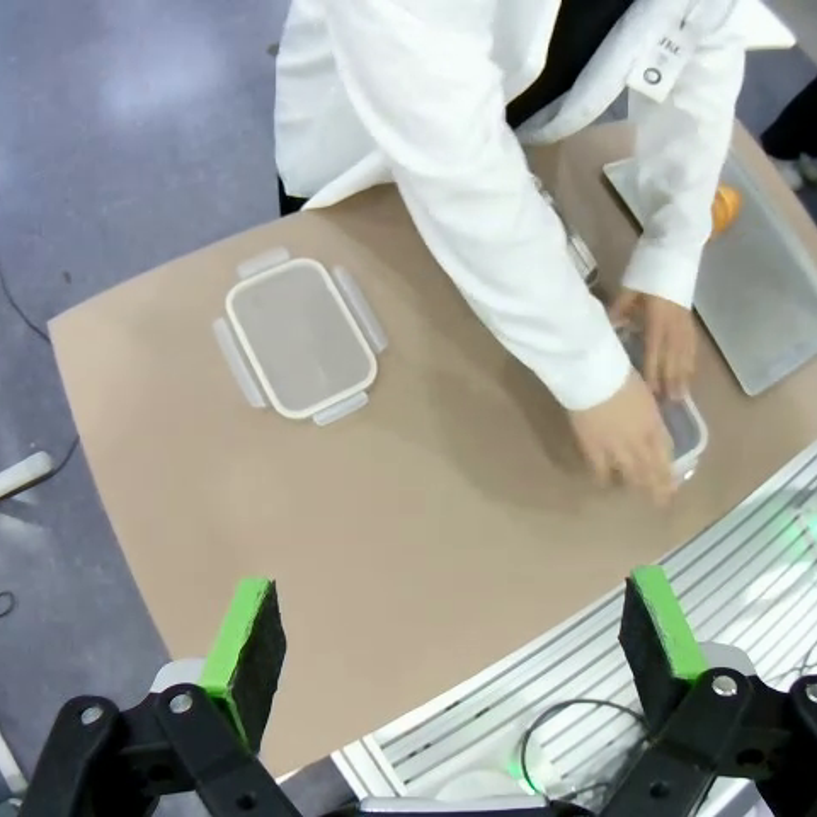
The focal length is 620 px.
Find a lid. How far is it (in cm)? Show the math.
Position in the image: (307, 349)
Edge pixels: (250, 361), (349, 312)
Size in pixels = sqrt((349 - 250)**2 + (361 - 312)**2) = 110 px
Real size ~ 13.0 cm
Depth = focal length * real size / size in pixels = 620 * 13.0 / 110 = 73.3 cm
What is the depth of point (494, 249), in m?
0.520
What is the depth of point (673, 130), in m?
0.658
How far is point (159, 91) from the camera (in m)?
1.750
